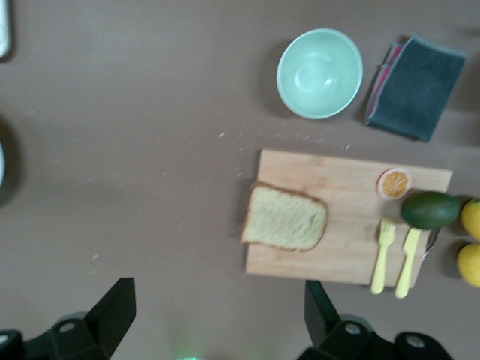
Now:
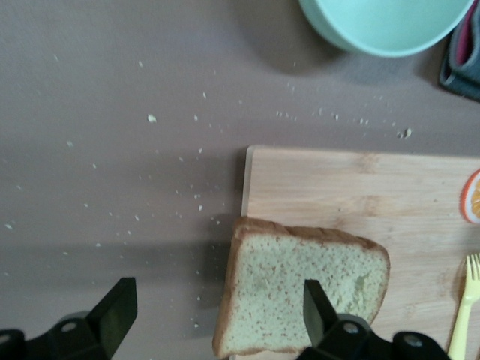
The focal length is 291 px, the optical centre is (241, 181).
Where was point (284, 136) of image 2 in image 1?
[279, 145]
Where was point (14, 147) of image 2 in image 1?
[170, 143]
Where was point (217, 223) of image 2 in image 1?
[246, 182]
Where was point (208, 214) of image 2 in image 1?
[242, 177]
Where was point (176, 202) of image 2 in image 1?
[229, 171]
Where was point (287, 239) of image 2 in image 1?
[274, 191]
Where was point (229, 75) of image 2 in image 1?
[255, 118]
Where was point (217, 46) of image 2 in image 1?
[250, 106]
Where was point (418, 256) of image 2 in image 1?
[351, 213]
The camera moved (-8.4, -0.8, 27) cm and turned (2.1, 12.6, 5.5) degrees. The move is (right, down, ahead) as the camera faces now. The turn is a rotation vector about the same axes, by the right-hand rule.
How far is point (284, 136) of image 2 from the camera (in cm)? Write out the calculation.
Match in image 1: (279, 145)
Lens distortion: small
Corrected for the turn = (279, 145) rotated by (-2.1, -12.6, -5.5) degrees = (212, 156)
Shift in x = 212 - 284 = -72 px
Pixels from centre = 212 - 241 = -29 px
Depth = (focal length × move right - pixels from centre × move ahead) / shift = (291 × (-8.4) - (-29) × 27) / (-72) = (-2444.4 - (-783)) / (-72) = -1661.4 / (-72) = 23.1 cm
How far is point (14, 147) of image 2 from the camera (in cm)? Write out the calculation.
Match in image 1: (170, 143)
Lens distortion: small
Corrected for the turn = (170, 143) rotated by (-2.1, -12.6, -5.5) degrees = (94, 162)
Shift in x = 94 - 14 = 80 px
Pixels from centre = 94 - 241 = -147 px
Depth = (focal length × move right - pixels from centre × move ahead) / shift = (291 × (-8.4) - (-147) × 27) / 80 = (-2444.4 - (-3969)) / 80 = 1524.6 / 80 = 19.1 cm
